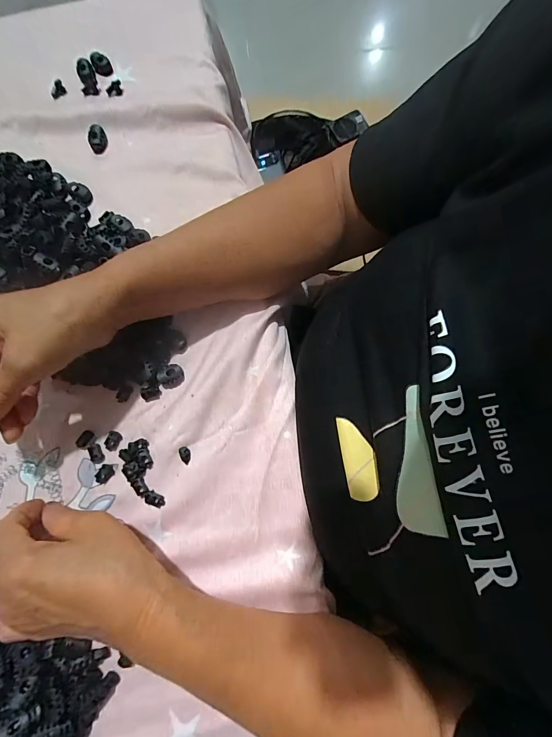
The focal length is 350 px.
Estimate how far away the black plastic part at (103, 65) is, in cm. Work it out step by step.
Edges: (95, 51), (107, 77)
Real size: about 3.0 cm
Size in the image = sqrt((107 - 95)^2 + (77 - 51)^2) = 29 px
Distance from the camera = focal length * real size / size in the image = 350 * 3.0 / 29 = 36.2 cm
